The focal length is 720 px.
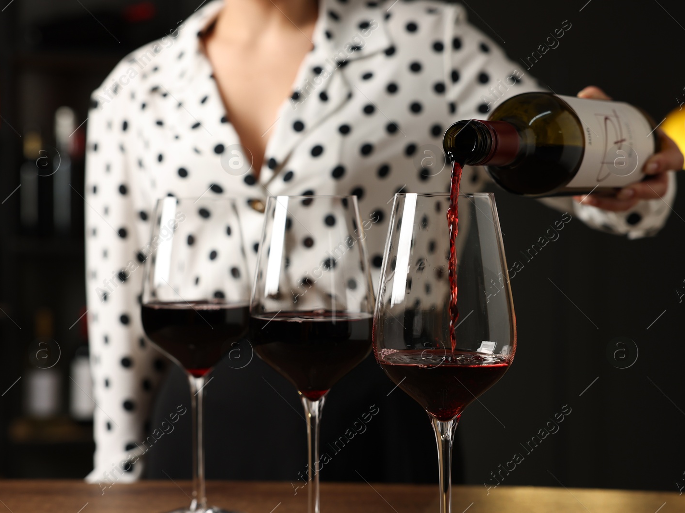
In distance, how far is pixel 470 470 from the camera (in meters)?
2.36

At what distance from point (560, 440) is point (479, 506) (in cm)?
174

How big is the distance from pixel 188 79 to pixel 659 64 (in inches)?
63.2

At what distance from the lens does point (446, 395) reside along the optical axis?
0.57 m

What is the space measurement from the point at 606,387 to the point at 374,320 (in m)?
1.96

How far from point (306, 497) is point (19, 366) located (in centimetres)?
179

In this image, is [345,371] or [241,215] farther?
[241,215]

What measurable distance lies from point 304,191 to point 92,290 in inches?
16.2

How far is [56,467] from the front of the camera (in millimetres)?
2367

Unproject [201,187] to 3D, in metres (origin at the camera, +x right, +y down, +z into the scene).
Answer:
(-0.23, -0.11, 1.20)

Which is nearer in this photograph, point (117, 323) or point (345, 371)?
point (345, 371)

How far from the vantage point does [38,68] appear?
2378 millimetres

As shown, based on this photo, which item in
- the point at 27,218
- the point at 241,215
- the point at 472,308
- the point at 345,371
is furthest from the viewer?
the point at 27,218

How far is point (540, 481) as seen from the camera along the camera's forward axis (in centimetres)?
240

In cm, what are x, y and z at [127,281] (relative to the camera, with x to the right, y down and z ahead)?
(-36, 4, 120)

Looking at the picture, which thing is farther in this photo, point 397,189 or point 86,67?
point 86,67

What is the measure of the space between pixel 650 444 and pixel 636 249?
0.63m

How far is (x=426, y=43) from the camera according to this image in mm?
1261

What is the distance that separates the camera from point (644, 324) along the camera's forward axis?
230 centimetres

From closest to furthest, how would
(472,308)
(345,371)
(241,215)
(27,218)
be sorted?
1. (472,308)
2. (345,371)
3. (241,215)
4. (27,218)

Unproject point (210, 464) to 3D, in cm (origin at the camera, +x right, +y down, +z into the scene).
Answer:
(-21, 32, 112)

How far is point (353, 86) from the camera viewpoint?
123 cm

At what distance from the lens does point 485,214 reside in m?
0.56
